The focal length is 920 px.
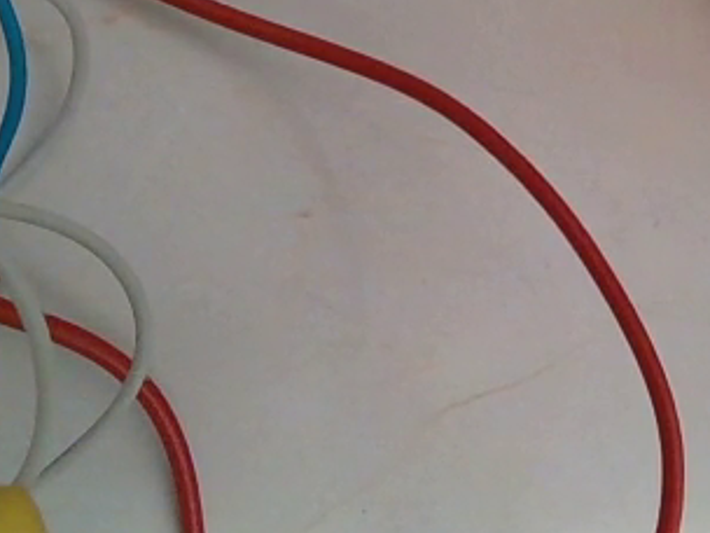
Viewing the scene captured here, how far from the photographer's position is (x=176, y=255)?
5.68 inches

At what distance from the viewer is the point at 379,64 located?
0.510ft

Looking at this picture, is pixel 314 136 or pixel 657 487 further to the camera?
pixel 657 487

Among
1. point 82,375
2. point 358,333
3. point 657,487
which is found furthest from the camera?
point 657,487

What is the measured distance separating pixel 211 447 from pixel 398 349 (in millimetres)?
35

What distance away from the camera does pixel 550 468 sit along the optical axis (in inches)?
7.12

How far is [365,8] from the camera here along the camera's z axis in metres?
0.156

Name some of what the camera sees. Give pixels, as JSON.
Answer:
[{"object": "blue cable", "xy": [17, 75]}, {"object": "long red cable", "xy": [536, 192]}]

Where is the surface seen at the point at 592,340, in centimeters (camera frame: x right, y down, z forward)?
(4.8, 1.5, 18.4)

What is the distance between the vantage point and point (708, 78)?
0.645 ft

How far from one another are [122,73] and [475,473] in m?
0.093

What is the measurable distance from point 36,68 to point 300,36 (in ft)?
0.129

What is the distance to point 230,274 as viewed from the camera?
0.487ft

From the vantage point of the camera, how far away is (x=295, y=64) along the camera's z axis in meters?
0.151

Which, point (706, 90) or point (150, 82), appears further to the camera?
point (706, 90)

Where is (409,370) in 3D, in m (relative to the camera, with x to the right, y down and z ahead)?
(0.010, 0.018, 0.165)

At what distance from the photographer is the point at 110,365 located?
141 millimetres
